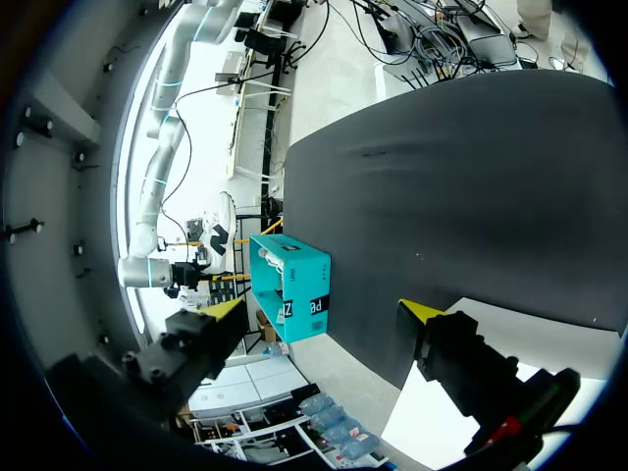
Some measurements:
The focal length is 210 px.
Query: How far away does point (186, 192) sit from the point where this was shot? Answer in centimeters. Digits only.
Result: 268.1
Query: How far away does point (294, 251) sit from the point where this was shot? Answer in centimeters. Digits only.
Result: 64.9
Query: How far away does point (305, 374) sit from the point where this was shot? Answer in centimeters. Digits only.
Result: 262.6
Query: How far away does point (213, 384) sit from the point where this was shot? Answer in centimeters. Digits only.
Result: 216.4
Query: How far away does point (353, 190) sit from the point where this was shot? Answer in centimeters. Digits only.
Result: 52.7
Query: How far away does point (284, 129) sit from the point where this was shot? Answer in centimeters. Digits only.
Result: 284.4
